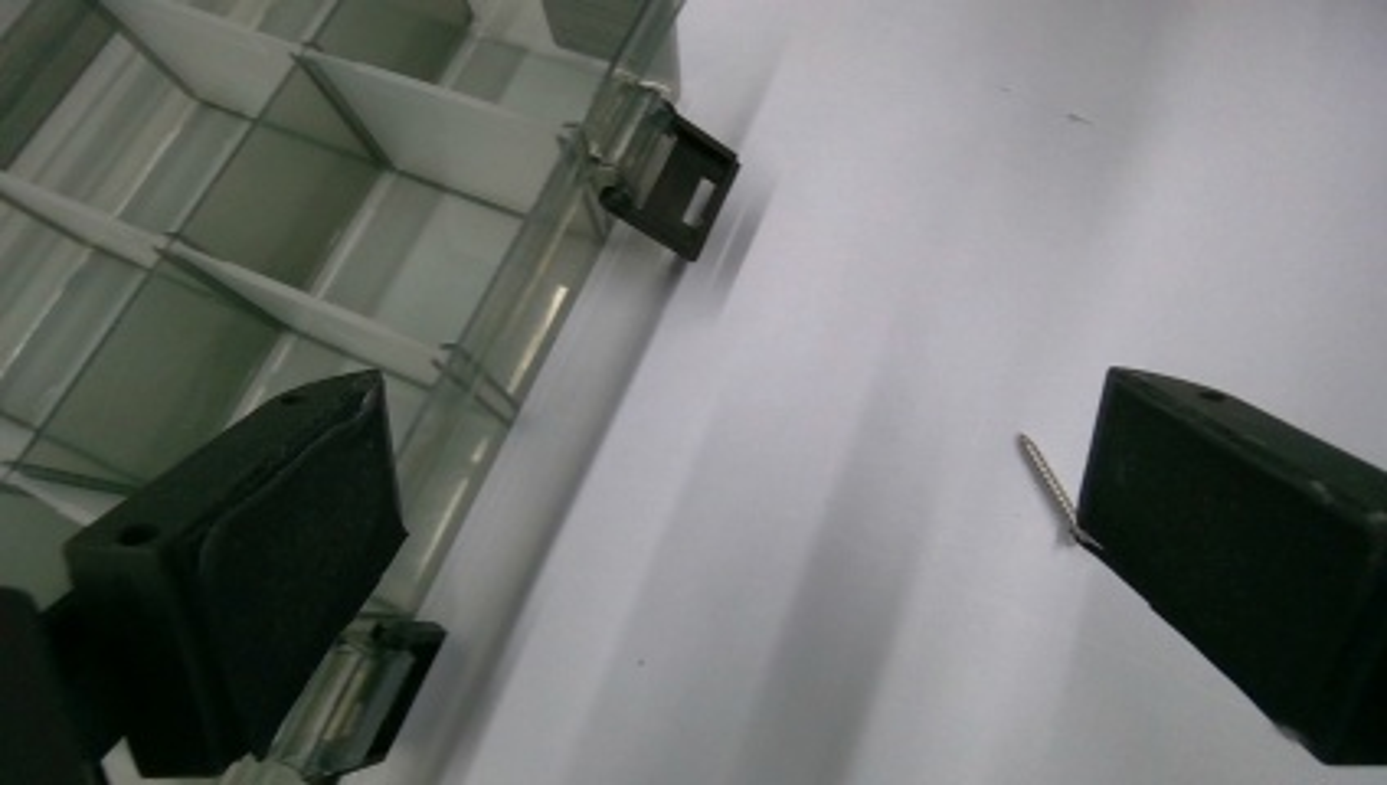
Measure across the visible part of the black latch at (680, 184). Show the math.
True size ~ 2.0 cm
Edge pixels: (642, 159), (718, 210)
Size in the image = sqrt((718 - 642)**2 + (210 - 159)**2) = 92 px
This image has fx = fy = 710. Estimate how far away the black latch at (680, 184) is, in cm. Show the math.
Depth = focal length * true size / size in the image = 710 * 2.0 / 92 = 15.4 cm
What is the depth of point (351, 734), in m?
0.119
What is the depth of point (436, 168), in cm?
17.1
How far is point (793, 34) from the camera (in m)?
0.189
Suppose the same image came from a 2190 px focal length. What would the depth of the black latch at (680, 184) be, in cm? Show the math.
Depth = focal length * true size / size in the image = 2190 * 2.0 / 92 = 47.6 cm
